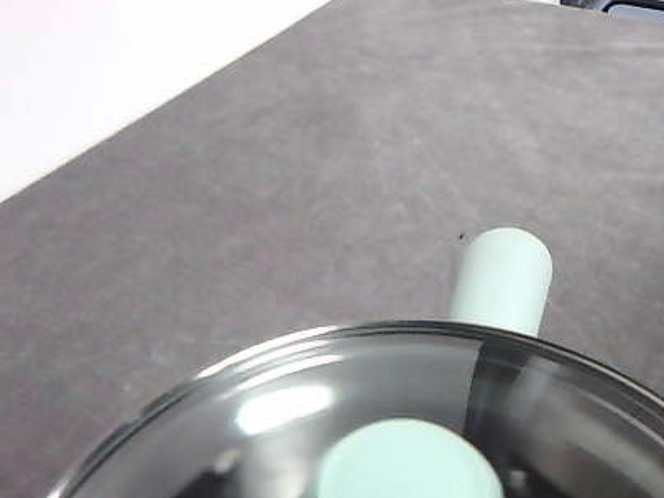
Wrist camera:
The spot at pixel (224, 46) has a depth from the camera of 66 cm.
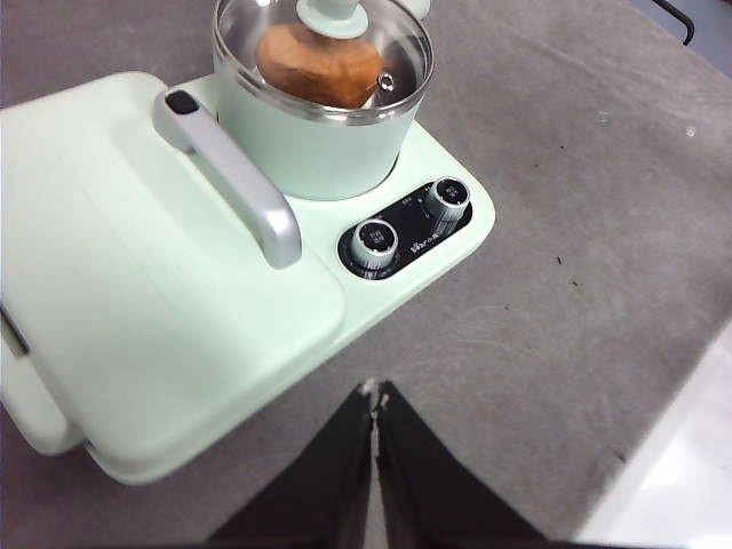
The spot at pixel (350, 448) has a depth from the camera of 9 cm.
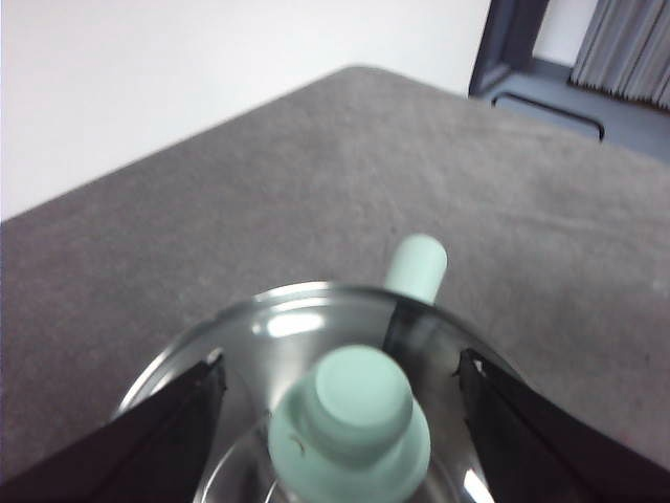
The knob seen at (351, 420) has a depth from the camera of 13 cm.
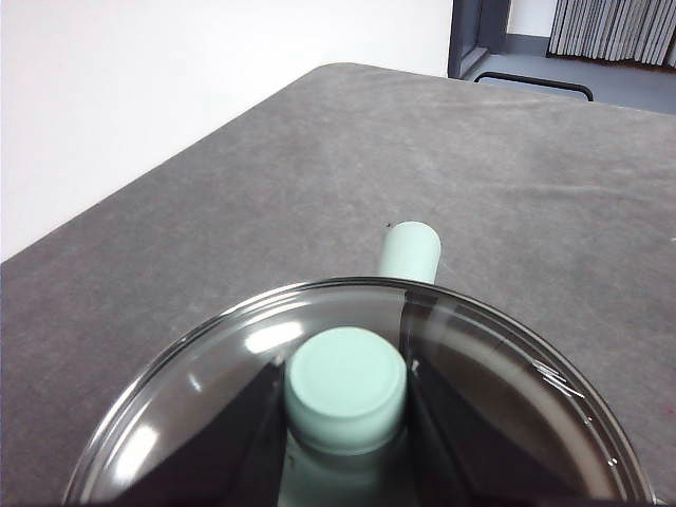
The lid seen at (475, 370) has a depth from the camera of 16 cm.
